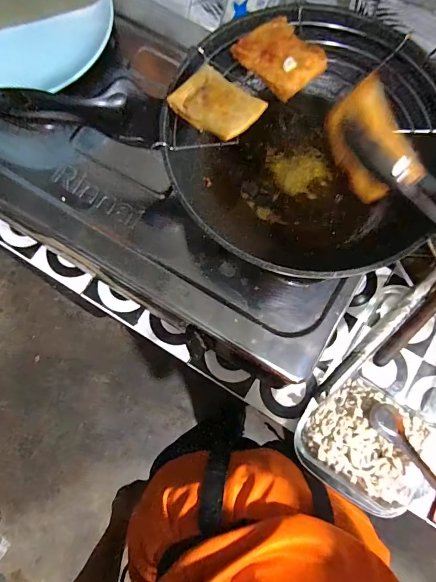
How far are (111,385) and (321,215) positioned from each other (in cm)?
105.7

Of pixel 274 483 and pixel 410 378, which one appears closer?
pixel 274 483

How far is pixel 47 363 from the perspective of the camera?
1.265 meters

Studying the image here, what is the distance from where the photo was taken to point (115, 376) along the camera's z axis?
4.195 feet

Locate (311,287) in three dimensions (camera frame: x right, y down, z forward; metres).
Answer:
(0.116, -0.004, 0.451)

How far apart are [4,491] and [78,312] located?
617 millimetres

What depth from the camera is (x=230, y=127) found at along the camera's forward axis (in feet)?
1.141

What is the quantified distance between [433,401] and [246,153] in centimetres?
44.2

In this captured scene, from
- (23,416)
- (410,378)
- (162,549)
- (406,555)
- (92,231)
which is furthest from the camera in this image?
(23,416)

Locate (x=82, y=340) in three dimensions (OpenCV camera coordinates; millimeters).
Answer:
(-476, 174, 1284)

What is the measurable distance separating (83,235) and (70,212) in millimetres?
34

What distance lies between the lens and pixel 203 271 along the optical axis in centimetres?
45.5

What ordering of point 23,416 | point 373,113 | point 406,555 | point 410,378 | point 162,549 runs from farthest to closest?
point 23,416, point 406,555, point 410,378, point 162,549, point 373,113

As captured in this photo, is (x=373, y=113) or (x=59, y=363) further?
(x=59, y=363)

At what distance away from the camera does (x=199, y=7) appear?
1.980 ft

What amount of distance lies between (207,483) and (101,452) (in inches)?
38.03

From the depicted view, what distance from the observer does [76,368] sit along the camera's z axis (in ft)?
4.184

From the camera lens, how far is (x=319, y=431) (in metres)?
0.498

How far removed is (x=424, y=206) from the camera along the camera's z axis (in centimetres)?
30.5

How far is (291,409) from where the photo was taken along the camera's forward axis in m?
0.534

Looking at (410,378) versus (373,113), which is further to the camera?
(410,378)

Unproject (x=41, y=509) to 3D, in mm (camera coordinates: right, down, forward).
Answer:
(-569, 705, 1177)

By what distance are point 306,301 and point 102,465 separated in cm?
108.5
